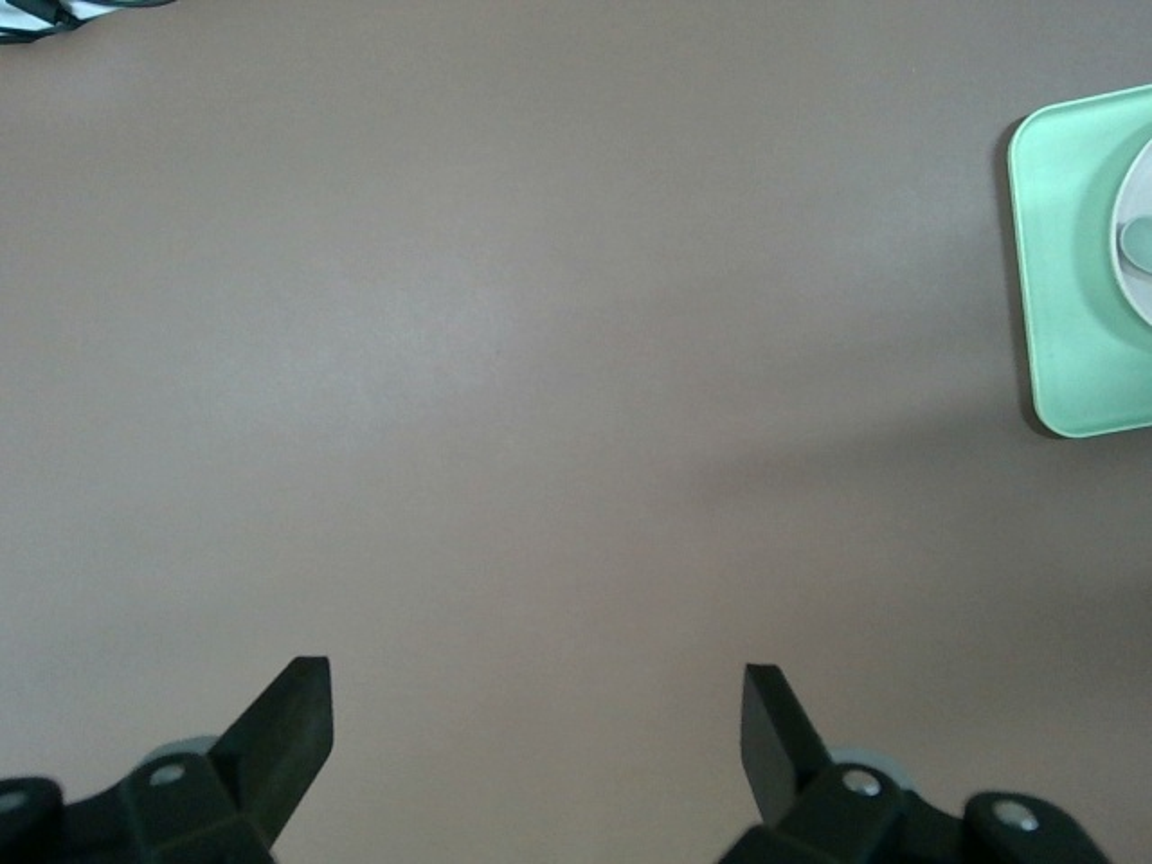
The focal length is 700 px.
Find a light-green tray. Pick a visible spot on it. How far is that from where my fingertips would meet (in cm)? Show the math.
Where the fingertips would meet: at (537, 703), depth ≈ 16.4 cm
Light-green tray: at (1073, 152), depth ≈ 54.6 cm
Forward = object depth - fingertip depth = 54.6 - 16.4 = 38.2 cm
Right of the fingertips ≈ 39.9 cm
Down from the fingertips ≈ -28.9 cm
Distance = √(forward² + right² + down²) = √(38.2² + 39.9² + (-28.9)²) = 62.3 cm
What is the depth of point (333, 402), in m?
0.61
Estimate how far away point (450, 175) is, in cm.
58.2
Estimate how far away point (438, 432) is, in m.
0.61
